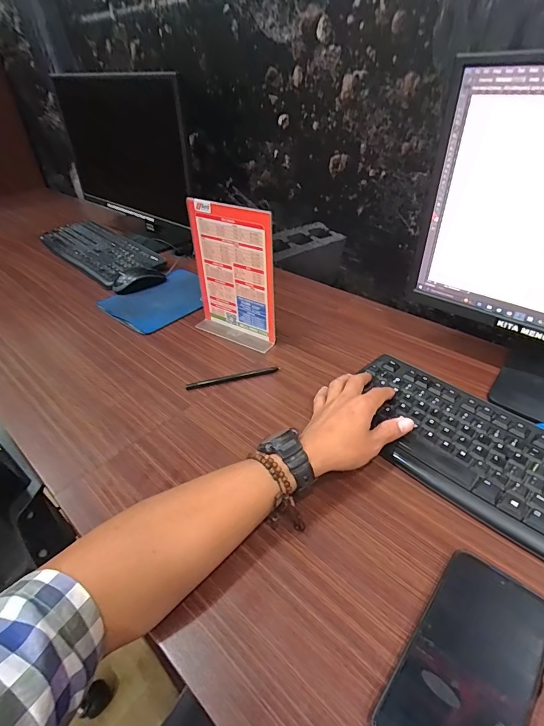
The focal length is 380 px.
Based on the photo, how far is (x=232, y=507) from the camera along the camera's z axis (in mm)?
336

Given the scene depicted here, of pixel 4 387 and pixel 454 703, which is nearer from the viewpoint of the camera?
pixel 454 703

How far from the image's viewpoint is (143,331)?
26.43 inches

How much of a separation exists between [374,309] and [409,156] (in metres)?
0.252

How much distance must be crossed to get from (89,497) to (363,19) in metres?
0.746

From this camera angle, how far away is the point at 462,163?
0.460 m

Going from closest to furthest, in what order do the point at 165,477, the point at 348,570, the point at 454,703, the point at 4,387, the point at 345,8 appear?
the point at 454,703
the point at 348,570
the point at 165,477
the point at 345,8
the point at 4,387

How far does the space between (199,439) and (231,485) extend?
0.474ft

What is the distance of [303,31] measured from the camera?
627 mm

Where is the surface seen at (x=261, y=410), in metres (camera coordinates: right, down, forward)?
(-0.013, 0.063, 0.513)

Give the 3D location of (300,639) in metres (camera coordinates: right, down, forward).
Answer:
(0.023, 0.221, 0.307)

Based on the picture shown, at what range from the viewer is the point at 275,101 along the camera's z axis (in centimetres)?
72.1

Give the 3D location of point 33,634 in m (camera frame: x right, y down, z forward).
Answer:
(-0.151, 0.172, 0.243)

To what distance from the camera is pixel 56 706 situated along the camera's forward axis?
0.232m

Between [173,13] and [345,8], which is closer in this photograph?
[345,8]

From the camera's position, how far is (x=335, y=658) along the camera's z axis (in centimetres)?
29.7

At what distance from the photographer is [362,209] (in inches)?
27.49

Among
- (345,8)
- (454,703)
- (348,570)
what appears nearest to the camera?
(454,703)

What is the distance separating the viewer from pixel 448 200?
0.489m

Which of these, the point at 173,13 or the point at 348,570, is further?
the point at 173,13

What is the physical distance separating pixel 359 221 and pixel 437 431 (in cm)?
43.8

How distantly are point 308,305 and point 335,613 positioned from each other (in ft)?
1.582

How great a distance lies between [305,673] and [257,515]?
0.118m
